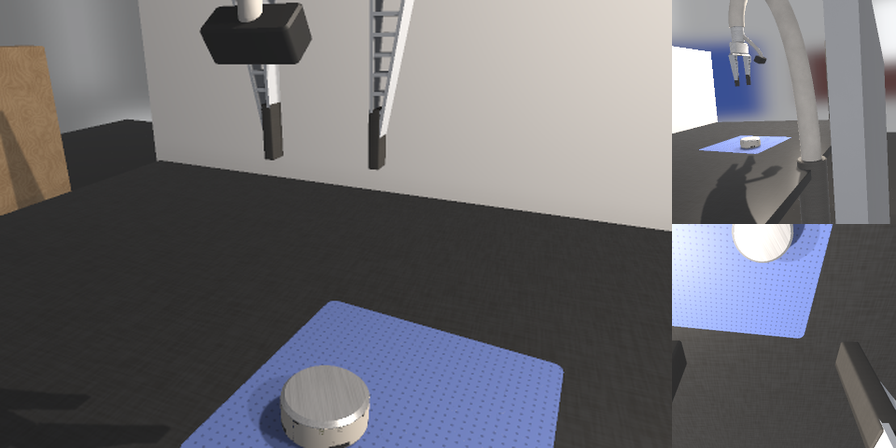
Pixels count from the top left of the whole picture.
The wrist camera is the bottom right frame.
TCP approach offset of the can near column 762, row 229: 8.7 inches
